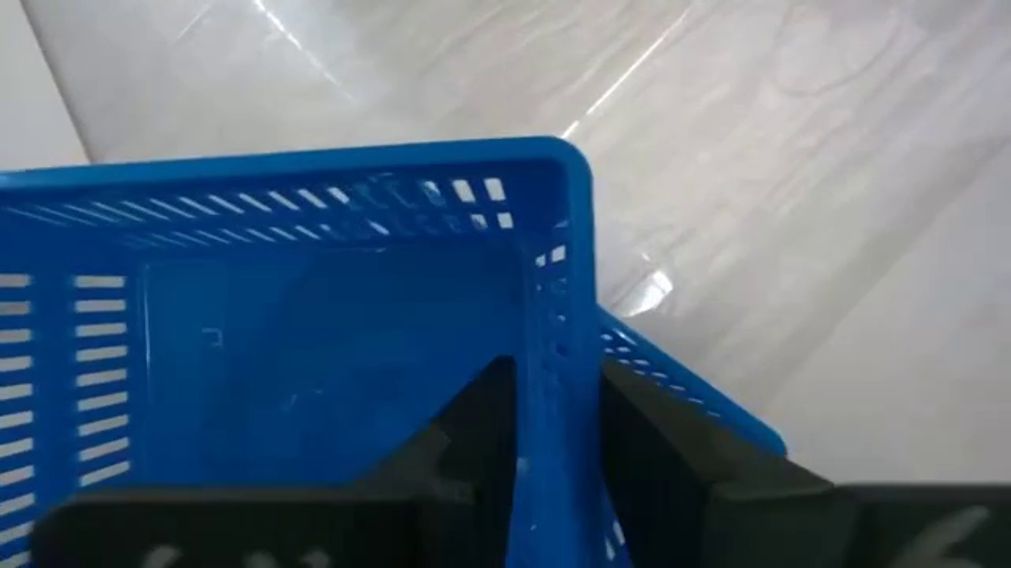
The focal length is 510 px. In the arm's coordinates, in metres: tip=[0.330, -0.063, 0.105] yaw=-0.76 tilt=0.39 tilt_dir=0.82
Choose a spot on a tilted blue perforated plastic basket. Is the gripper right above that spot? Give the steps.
Tilted blue perforated plastic basket: pixel (300, 332)
Going straight down, the gripper lands at: (557, 378)
Gap right in the picture: about -0.084 m
Gap up in the picture: about 0.007 m
Picture right, in the arm's axes = (cos(yaw), sin(yaw)) = (cos(-0.76), sin(-0.76)) = (0.725, -0.689)
Picture up, in the arm's axes = (-sin(yaw), cos(yaw)) = (0.689, 0.725)
Move = gap right * picture right + gap up * picture up = -0.084 * (0.725, -0.689) + 0.007 * (0.689, 0.725) = (-0.056, 0.063) m
Goal = tip + move = (0.330, -0.063) + (-0.056, 0.063) = (0.274, 0.000) m
Distance to move = sqrt((-0.056)^2 + 0.063^2) = 0.084 m
Lined up (within 0.02 m)? 0.084 >= 0.02, so no
